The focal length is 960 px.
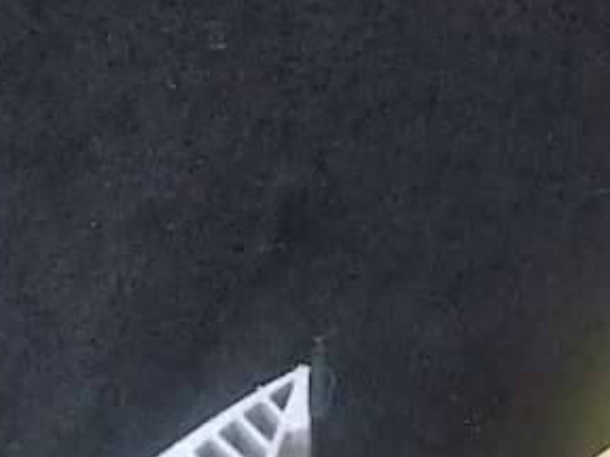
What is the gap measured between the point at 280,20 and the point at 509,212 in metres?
0.069

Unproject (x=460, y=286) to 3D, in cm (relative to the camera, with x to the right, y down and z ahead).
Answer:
(3.3, 1.2, 20.3)

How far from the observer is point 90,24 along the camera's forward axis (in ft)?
0.736

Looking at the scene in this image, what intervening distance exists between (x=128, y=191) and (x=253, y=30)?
47 mm

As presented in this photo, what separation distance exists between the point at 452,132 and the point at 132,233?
0.073m

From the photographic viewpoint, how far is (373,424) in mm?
193

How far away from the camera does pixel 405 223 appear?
208 millimetres

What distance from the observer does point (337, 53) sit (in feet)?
0.732

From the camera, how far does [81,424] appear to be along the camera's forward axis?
19.4cm

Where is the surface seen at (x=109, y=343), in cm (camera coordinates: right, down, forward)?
(-3.9, 2.3, 19.9)

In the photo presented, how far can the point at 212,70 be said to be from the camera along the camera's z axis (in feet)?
0.725

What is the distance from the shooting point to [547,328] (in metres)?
0.200

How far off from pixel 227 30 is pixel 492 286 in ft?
0.275

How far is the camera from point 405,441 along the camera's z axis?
0.192 metres

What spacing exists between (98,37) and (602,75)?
11.6 centimetres

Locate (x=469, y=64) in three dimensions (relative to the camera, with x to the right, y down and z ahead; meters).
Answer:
(0.038, -0.038, 0.223)

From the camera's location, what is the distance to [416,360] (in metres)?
0.198

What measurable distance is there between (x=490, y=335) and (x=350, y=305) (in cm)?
3.0
